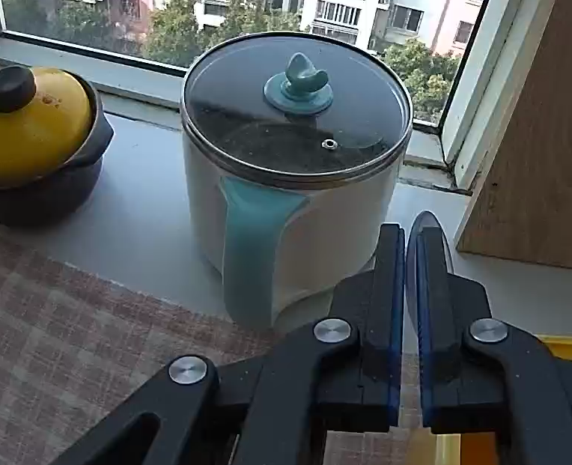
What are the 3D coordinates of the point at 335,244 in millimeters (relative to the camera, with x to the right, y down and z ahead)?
(35, 8, 326)

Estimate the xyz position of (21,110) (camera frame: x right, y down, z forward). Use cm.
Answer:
(-23.8, -8.6, 34.7)

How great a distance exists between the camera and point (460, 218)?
1.482ft

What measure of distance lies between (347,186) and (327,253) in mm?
68

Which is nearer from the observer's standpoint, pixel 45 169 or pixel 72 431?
pixel 72 431

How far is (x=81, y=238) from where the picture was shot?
0.40 metres

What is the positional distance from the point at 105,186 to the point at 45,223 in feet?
0.25

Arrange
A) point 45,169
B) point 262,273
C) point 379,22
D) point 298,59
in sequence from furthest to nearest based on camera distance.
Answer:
1. point 379,22
2. point 45,169
3. point 298,59
4. point 262,273

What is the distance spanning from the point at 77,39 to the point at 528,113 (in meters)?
0.54

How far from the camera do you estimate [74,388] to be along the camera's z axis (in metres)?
0.32

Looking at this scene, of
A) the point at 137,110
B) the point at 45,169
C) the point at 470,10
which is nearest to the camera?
the point at 45,169

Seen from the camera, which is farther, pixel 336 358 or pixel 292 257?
pixel 292 257

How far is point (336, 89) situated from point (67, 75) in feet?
0.90

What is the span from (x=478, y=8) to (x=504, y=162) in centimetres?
16.0

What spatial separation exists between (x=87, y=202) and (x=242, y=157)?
0.767ft

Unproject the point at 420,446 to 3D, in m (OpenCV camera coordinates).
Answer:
(0.075, 0.142, 0.268)

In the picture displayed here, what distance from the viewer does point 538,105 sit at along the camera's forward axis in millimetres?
307

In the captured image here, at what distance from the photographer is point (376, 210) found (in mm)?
333

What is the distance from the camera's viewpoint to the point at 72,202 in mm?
405

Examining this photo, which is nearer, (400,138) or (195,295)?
(400,138)

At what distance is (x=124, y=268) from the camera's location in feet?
1.28

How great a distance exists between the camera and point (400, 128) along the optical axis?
0.30 m

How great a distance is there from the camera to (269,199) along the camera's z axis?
0.877 ft
